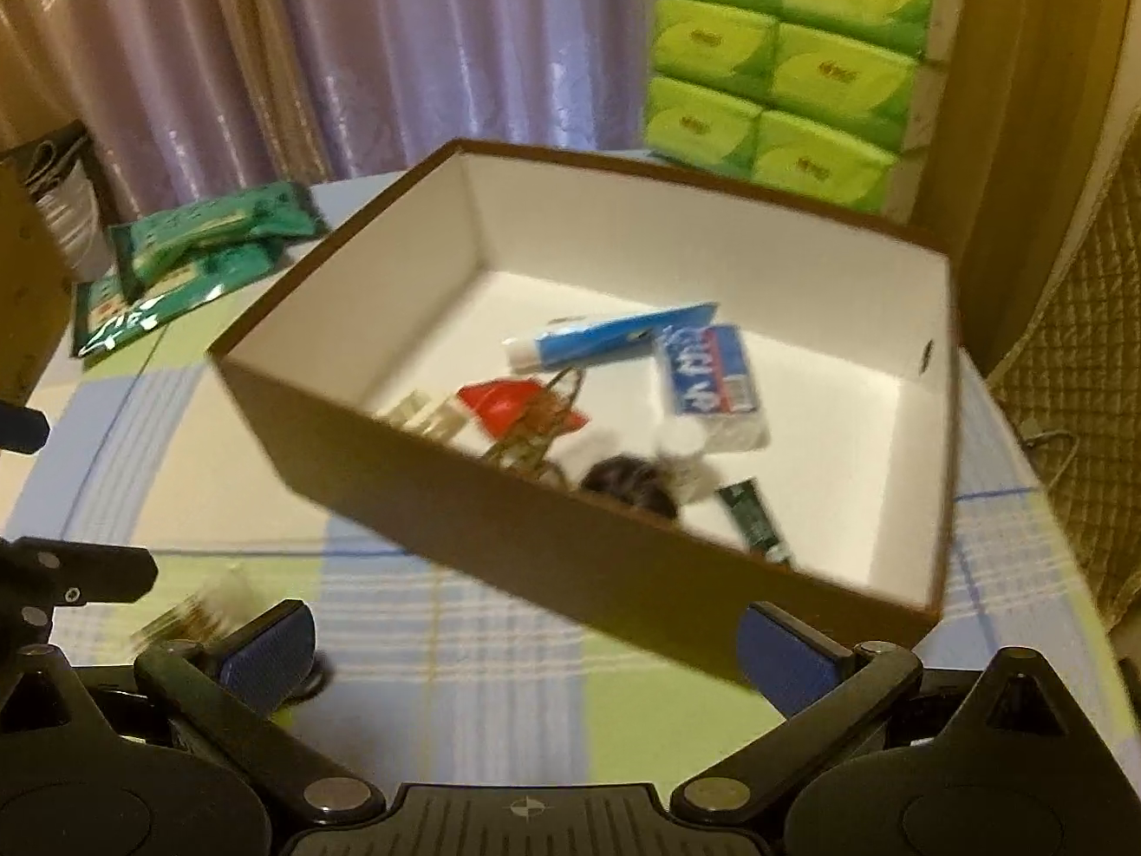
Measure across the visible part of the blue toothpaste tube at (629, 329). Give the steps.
Real size ≈ 13.7 cm
Opposite edges: (506, 355), (715, 312)
Size in pixels = √((715 - 506)² + (355 - 312)²) = 213 px
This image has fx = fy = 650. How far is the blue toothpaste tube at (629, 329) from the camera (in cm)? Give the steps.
Depth = focal length × real size / size in pixels = 650 × 13.7 / 213 = 41.8 cm
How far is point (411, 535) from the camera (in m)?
0.333
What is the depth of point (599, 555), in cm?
24.4
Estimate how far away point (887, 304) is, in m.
0.350
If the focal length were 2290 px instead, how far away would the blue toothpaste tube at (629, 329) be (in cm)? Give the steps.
Depth = focal length × real size / size in pixels = 2290 × 13.7 / 213 = 147.3 cm
